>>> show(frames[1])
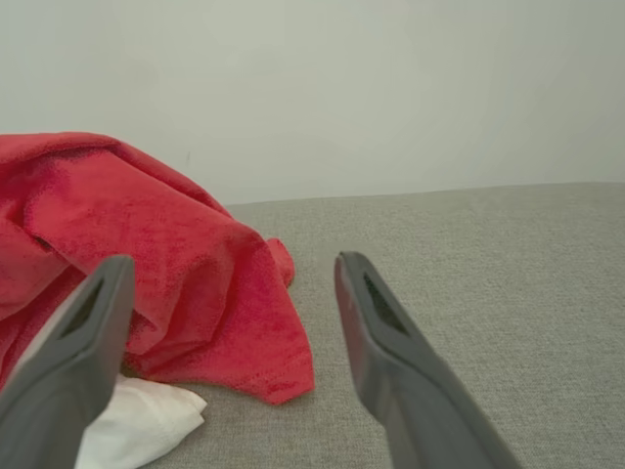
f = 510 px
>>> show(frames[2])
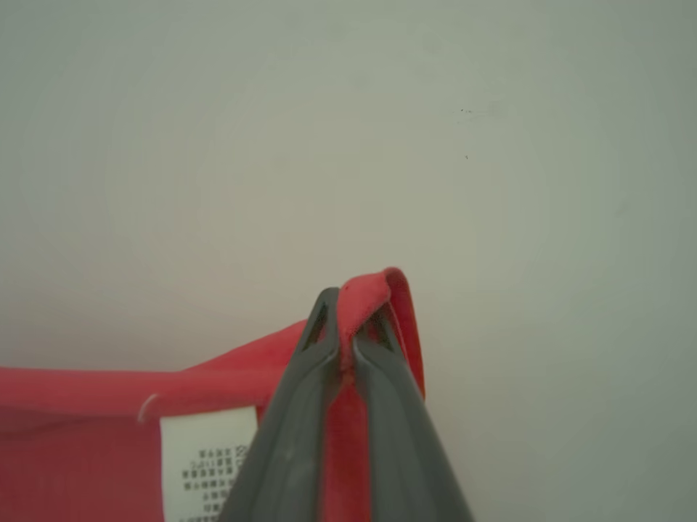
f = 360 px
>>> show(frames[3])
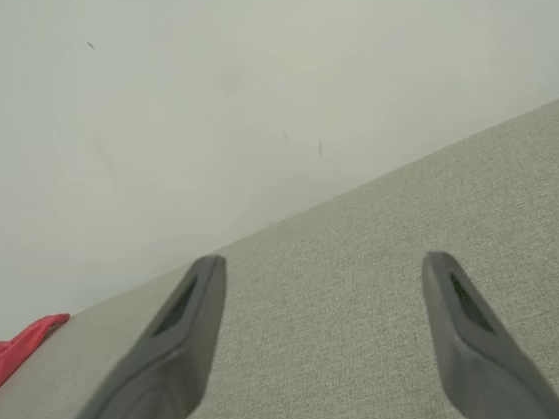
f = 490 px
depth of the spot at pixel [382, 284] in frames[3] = 30.4 centimeters.
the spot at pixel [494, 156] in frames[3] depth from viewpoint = 37.3 centimeters.
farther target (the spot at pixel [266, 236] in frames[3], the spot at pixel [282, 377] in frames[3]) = The spot at pixel [266, 236] in frames[3].
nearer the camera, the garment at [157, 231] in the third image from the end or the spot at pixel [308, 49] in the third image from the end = The garment at [157, 231] in the third image from the end.
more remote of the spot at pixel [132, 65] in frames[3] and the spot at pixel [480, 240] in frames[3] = The spot at pixel [132, 65] in frames[3].
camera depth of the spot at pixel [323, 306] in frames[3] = 32.0 centimeters.
